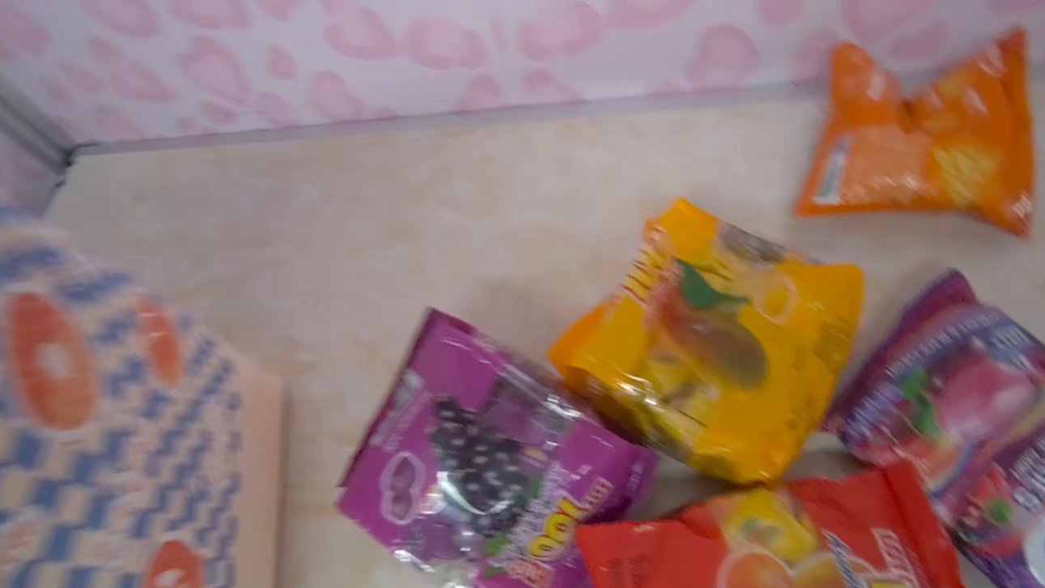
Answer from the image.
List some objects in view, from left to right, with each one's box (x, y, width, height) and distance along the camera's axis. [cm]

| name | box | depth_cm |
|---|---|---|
| yellow mango candy packet | [550, 199, 313, 284] | 31.2 |
| orange candy packet | [796, 30, 238, 206] | 34.9 |

